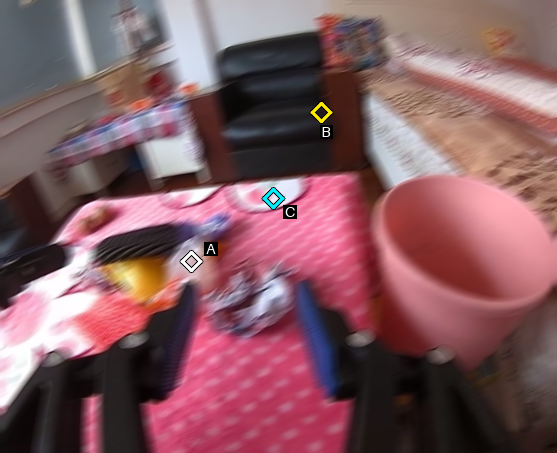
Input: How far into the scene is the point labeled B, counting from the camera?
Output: 1298 mm
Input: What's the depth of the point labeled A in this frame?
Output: 249 mm
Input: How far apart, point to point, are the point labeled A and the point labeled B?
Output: 1250 mm
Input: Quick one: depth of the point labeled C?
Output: 389 mm
